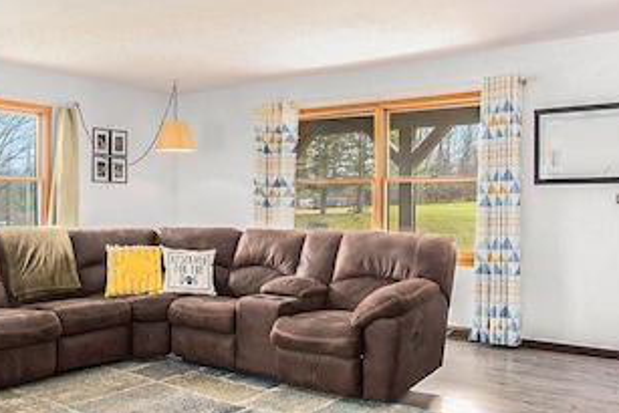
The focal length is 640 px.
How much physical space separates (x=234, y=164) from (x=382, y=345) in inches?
150

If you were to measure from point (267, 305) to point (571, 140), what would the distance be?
281 centimetres

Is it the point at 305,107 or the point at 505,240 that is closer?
the point at 505,240

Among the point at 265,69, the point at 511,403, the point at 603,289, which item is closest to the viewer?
the point at 511,403

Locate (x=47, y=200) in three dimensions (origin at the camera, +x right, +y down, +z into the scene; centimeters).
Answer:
(-260, -6, 608)

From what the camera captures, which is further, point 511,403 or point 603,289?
point 603,289

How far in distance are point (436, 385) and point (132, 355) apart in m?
2.16

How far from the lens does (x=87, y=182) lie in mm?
6511

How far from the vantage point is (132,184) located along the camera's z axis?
23.1 ft

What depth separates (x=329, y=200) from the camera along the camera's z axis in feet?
21.8

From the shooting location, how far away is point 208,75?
20.9ft

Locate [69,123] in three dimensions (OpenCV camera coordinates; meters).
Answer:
(-2.40, -0.83, 6.17)

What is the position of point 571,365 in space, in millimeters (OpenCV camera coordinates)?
(1856, 1151, 4874)

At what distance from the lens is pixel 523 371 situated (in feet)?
15.3

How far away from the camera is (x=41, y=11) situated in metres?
4.10

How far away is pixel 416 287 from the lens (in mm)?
4039

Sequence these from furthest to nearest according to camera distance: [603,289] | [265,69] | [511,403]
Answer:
[265,69] > [603,289] > [511,403]

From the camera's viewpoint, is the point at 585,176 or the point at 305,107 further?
the point at 305,107

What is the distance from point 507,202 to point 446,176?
2.25 ft

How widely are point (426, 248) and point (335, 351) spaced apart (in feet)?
3.56

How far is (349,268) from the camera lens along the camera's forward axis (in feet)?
15.3

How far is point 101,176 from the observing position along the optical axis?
262 inches

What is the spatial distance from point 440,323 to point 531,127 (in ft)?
6.78
